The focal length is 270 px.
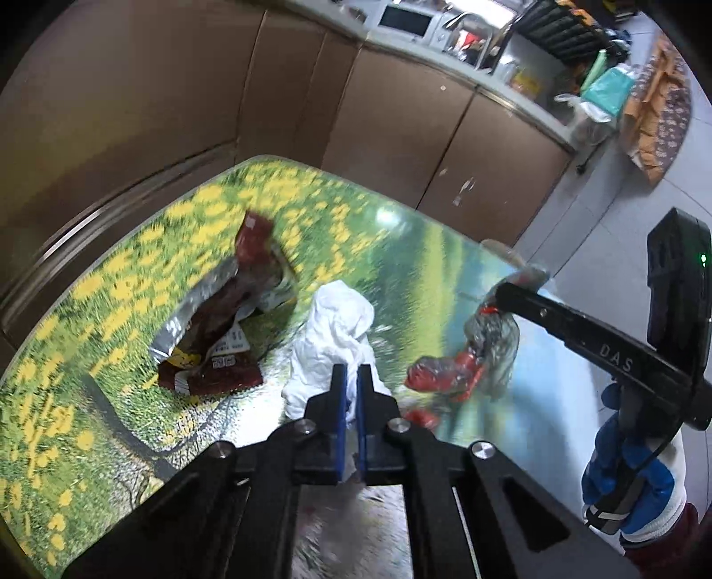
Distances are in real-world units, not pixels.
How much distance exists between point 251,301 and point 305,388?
5.3 cm

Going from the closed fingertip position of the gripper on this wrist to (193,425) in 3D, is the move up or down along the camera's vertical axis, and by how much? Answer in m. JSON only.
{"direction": "down", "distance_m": 0.038}

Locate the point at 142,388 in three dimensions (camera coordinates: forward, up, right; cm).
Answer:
(12.7, -5.6, -13.1)

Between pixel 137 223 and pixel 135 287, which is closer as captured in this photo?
pixel 135 287

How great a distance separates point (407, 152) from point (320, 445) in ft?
3.499

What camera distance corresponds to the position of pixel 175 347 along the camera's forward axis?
10.8 cm

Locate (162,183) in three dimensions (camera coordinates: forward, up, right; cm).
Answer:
(34.2, 19.2, -31.5)

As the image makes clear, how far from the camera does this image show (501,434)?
18.0 cm

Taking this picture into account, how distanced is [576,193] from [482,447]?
101.7cm

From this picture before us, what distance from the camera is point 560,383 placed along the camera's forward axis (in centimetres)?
23.7

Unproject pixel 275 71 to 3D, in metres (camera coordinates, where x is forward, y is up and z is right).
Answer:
(0.432, 0.507, -0.170)

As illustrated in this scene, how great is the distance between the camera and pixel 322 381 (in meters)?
0.134

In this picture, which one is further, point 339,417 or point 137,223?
point 137,223

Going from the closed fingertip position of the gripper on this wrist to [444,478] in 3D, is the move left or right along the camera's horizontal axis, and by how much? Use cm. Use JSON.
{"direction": "right", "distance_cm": 2.3}

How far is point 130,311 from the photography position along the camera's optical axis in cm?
15.4

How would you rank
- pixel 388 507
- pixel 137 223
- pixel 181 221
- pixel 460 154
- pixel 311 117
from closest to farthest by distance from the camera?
pixel 388 507, pixel 181 221, pixel 137 223, pixel 311 117, pixel 460 154

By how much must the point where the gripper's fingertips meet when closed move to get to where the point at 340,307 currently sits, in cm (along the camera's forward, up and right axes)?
(2.0, 3.1, -0.6)

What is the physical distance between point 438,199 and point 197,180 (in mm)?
883

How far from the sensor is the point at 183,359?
0.119 meters

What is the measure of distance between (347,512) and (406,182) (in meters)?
1.087

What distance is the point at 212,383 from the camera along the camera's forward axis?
14.4cm

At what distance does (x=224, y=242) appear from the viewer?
0.227m

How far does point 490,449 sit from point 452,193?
42.60 inches

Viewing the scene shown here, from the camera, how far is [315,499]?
121 millimetres

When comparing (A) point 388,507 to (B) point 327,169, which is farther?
(B) point 327,169

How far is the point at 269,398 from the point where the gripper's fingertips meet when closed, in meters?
0.062

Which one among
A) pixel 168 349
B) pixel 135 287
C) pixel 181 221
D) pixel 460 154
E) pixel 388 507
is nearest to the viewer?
pixel 168 349
